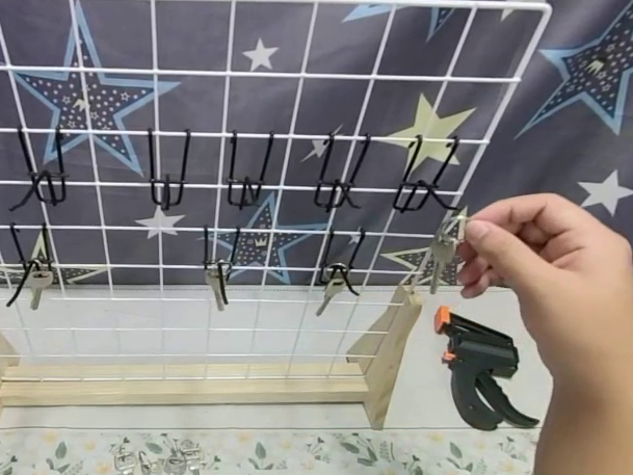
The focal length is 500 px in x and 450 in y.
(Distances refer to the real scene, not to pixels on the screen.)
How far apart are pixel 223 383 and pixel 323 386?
0.124m

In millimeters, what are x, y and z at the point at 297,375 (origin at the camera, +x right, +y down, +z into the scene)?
(-22, 185, 604)

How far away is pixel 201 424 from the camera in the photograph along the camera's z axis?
561 millimetres

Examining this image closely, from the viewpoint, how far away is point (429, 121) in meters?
0.689

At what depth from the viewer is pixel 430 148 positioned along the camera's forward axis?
697 mm

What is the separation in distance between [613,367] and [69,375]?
1.667 feet

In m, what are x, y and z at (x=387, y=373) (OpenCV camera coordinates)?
(0.077, 0.167, 0.576)

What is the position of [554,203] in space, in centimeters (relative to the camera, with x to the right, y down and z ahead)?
(13.9, -2.1, 35.4)

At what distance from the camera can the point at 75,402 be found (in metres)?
0.532

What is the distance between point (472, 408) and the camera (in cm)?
65.2

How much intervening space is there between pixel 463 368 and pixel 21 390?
555 millimetres

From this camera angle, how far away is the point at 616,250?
0.331 m

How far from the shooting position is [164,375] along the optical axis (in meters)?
0.564

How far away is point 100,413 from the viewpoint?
1.758 ft

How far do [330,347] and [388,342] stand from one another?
6.2 centimetres

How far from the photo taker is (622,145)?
740mm
